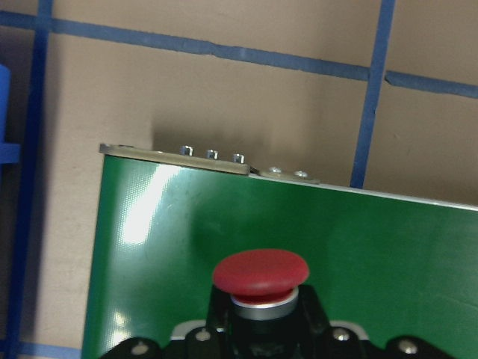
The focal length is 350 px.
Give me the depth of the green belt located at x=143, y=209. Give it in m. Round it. roughly 0.20 m
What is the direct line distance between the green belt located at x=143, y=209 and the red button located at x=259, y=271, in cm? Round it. roughly 9 cm
